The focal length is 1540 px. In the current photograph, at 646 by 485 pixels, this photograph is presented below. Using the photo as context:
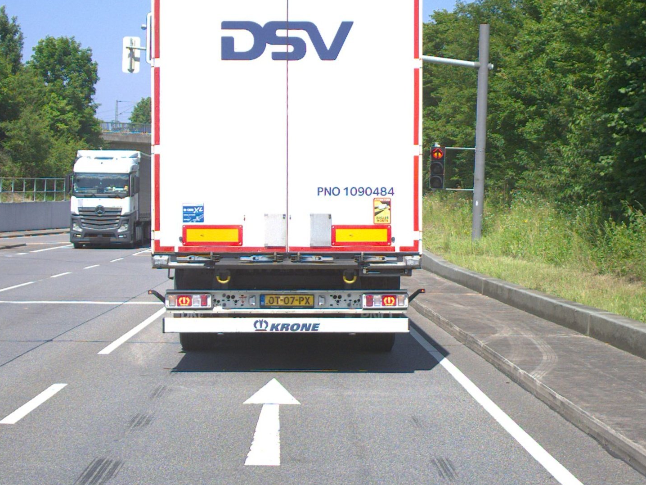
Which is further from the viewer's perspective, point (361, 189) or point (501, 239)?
point (501, 239)

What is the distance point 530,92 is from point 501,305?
21.2 meters

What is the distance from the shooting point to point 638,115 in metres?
27.3

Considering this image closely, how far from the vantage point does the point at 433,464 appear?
9.75m

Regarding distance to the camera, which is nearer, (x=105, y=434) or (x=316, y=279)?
(x=105, y=434)

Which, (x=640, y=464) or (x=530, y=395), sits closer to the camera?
(x=640, y=464)

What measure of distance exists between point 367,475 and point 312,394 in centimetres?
434

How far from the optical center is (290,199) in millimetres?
14556

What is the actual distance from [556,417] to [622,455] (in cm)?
214

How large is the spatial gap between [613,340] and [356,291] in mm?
3372

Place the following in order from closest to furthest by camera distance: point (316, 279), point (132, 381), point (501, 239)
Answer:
point (132, 381), point (316, 279), point (501, 239)

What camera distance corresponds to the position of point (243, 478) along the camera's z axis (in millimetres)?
9141

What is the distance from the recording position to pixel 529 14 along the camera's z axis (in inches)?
1853

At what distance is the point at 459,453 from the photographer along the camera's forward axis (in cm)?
1029

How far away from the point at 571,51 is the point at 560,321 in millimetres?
19303

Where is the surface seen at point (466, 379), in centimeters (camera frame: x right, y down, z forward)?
(139, 132, 1489)

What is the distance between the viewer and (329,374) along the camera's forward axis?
599 inches

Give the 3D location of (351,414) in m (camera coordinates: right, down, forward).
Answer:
(0.23, 1.36, 12.30)

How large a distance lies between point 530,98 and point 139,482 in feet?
124

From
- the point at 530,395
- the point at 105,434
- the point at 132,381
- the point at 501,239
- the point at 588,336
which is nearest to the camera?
the point at 105,434

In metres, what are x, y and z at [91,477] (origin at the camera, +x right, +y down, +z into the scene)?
(-1.37, 1.38, 9.09)

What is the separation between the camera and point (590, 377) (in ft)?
46.1

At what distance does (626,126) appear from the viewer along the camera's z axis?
27.6 meters
